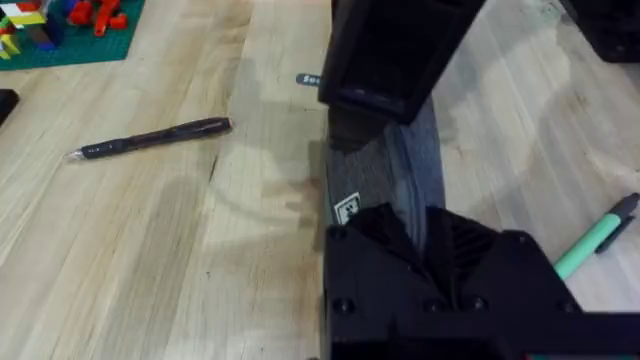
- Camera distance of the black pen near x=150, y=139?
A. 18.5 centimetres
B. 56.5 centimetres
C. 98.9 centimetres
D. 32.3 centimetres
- D.
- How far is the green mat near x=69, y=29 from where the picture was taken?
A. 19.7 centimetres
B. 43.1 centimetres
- B.
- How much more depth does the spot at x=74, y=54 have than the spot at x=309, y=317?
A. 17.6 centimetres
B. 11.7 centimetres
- A.
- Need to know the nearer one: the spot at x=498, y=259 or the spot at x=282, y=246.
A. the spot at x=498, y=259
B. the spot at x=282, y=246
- A.
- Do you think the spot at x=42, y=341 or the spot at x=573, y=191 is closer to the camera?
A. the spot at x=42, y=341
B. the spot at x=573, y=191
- A.
